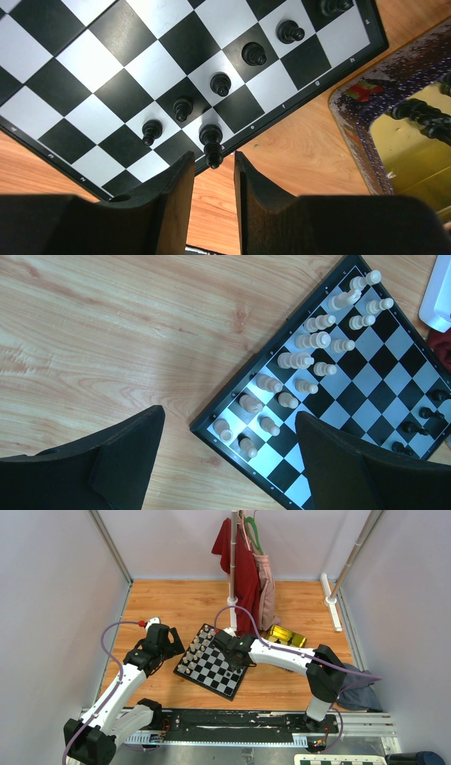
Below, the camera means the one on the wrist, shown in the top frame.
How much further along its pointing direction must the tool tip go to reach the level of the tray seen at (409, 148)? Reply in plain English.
Roughly 5.9 centimetres ahead of the tips.
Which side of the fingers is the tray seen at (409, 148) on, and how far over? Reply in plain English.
Roughly 20.7 centimetres to the right.
